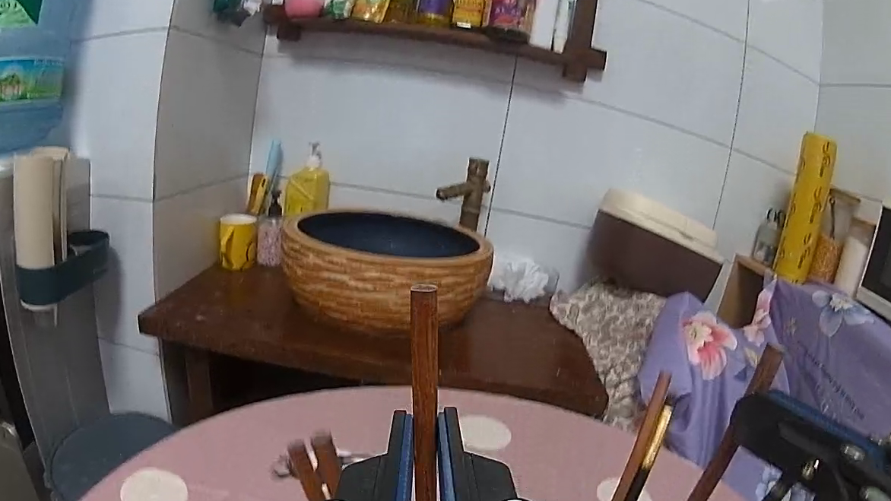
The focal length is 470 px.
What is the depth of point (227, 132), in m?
0.893
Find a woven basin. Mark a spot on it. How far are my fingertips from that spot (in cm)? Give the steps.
Where the fingertips would meet: pixel (424, 426), depth ≈ 13.1 cm
Woven basin: pixel (387, 268), depth ≈ 67.3 cm
Forward = object depth - fingertip depth = 67.3 - 13.1 = 54.2 cm
Right of the fingertips ≈ -5.5 cm
Down from the fingertips ≈ -8.6 cm
Total distance = √(forward² + right² + down²) = √(54.2² + (-5.5)² + (-8.6)²) = 55.2 cm
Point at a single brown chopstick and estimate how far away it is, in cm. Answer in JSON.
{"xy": [424, 371], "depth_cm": 11.0}
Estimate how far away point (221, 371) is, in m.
0.779
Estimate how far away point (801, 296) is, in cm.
77.6
